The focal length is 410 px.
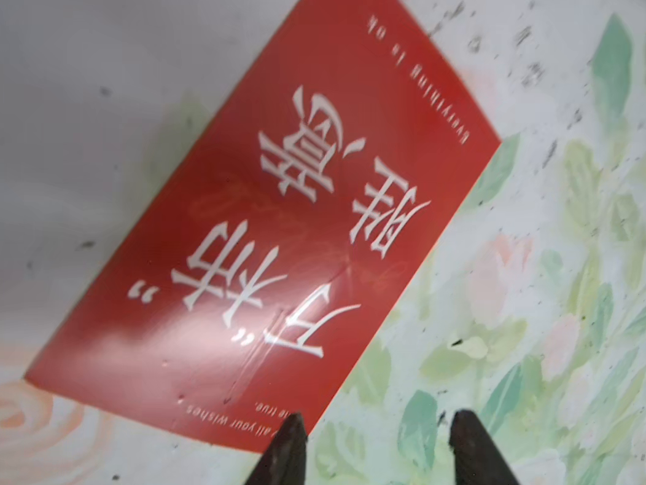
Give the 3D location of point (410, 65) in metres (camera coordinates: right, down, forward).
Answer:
(0.030, -0.056, 0.132)

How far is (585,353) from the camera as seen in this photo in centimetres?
23.7

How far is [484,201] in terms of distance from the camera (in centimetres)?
16.5

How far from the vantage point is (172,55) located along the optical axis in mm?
109

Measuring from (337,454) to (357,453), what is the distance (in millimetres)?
10

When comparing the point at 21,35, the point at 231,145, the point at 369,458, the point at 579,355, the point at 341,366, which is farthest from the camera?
the point at 579,355

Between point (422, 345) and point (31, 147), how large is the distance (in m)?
0.145

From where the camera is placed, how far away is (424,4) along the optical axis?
0.128 meters

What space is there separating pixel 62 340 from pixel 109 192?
39 millimetres

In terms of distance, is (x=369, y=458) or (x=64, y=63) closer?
(x=64, y=63)

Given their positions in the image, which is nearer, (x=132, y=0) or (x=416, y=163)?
(x=132, y=0)

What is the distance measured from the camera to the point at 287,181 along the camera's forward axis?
131mm

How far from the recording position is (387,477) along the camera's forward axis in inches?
7.70

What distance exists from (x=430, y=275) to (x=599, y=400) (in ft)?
0.631

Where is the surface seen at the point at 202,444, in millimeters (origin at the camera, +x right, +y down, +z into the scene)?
(-38, 61, 151)

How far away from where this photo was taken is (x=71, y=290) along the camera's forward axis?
0.120 m

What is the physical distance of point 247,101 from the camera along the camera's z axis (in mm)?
119

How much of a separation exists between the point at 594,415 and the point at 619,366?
0.035m

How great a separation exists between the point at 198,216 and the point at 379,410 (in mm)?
110

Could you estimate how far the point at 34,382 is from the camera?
0.125 metres

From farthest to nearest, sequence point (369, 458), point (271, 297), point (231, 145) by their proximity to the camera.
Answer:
point (369, 458) → point (271, 297) → point (231, 145)

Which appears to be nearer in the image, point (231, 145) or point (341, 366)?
point (231, 145)

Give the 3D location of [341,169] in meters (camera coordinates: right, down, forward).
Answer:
(0.007, -0.023, 0.136)
